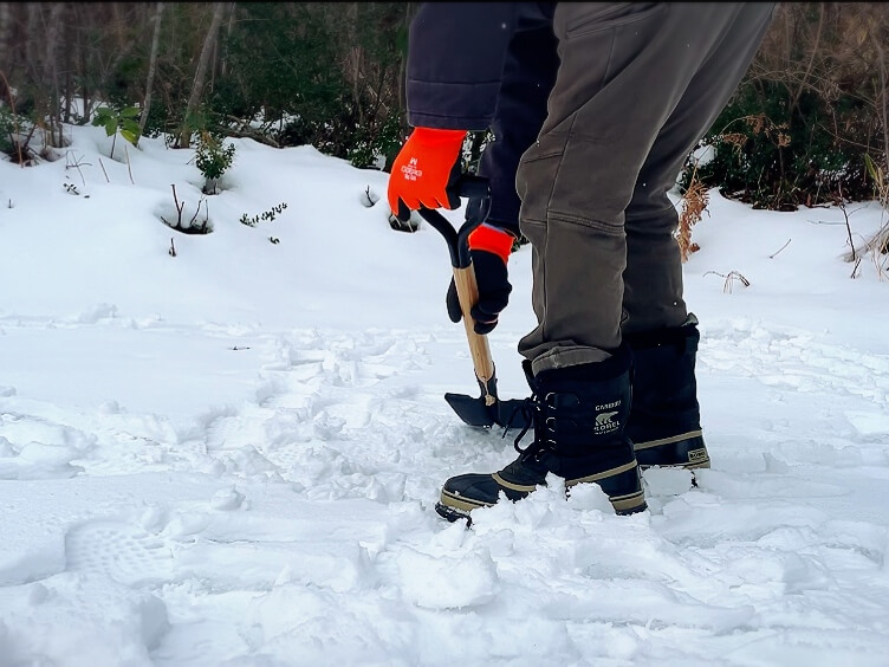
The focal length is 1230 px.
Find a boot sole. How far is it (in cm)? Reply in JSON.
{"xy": [466, 507], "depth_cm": 184.2}
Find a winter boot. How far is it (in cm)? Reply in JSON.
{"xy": [565, 441], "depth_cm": 188.5}
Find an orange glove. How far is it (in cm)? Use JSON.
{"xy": [426, 172], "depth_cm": 189.1}
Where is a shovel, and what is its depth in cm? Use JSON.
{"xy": [468, 299], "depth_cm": 217.0}
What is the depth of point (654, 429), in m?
2.071
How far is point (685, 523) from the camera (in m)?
1.835
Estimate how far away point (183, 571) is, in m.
1.659
